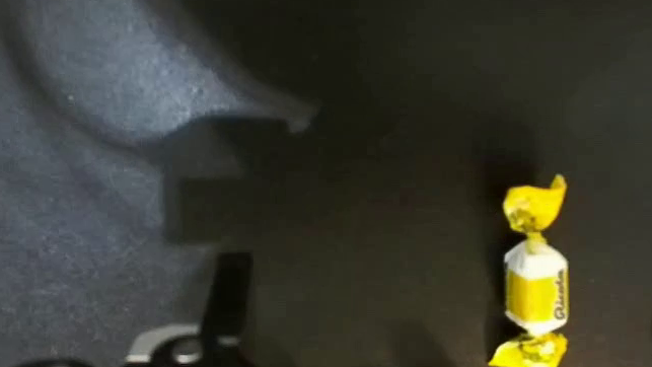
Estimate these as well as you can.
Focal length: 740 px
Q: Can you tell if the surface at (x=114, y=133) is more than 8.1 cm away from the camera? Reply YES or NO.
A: YES
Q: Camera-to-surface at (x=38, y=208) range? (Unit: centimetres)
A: Approx. 19.8 cm
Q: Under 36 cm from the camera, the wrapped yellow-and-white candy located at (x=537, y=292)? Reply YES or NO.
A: YES
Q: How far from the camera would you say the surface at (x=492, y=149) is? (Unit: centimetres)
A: Approx. 20.2 cm
